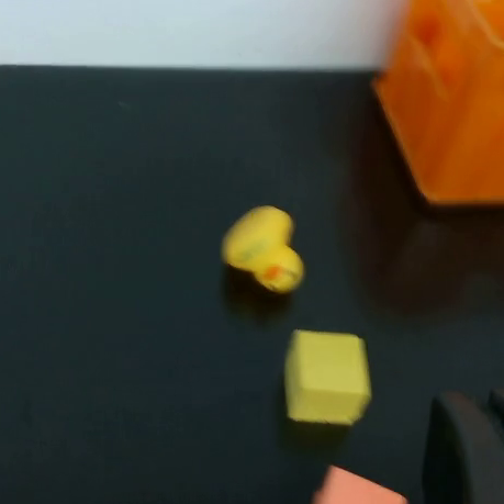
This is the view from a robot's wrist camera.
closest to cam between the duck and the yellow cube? The yellow cube.
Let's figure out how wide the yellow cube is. 5.1 cm.
